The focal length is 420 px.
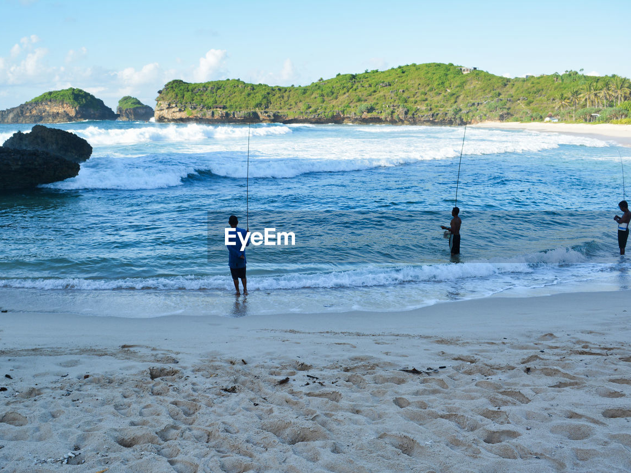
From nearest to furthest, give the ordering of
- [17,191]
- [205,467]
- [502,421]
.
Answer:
[205,467] → [502,421] → [17,191]

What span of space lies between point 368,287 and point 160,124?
79.4 meters

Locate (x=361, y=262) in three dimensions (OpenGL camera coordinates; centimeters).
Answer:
(101, -57, -934)

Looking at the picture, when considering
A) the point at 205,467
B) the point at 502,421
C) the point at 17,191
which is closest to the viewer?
the point at 205,467

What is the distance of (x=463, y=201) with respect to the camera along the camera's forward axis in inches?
643

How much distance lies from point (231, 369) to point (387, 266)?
5491 mm

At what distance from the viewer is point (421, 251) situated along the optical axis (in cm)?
1024

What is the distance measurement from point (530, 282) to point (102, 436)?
7.60 m

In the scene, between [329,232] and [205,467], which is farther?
[329,232]

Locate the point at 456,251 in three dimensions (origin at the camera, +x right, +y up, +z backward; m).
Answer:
(3.30, -0.34, -9.94)

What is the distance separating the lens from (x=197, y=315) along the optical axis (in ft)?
20.5

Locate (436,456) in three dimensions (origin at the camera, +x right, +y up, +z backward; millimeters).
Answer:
(759, -1374, -2654)

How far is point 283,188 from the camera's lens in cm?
1841

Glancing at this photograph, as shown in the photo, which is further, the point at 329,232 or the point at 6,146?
the point at 6,146

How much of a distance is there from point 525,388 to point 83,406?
3588mm

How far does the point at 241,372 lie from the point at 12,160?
16961 millimetres

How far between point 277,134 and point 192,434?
4310 centimetres

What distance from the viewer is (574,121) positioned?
231ft

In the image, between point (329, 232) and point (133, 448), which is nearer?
point (133, 448)

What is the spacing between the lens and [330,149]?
30586 mm

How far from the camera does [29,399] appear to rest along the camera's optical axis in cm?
340

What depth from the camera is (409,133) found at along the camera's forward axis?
5089cm

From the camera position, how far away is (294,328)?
18.6ft
